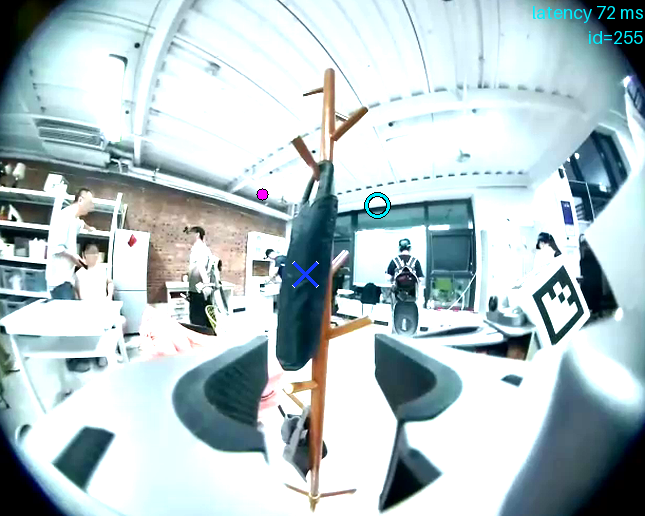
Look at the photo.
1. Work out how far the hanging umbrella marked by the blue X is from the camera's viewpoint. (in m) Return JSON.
{"value_m": 0.20}
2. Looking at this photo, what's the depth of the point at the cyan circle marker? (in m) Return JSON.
{"value_m": 3.16}
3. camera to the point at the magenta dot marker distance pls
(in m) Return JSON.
{"value_m": 3.28}
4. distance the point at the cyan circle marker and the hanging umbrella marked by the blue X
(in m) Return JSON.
{"value_m": 3.37}
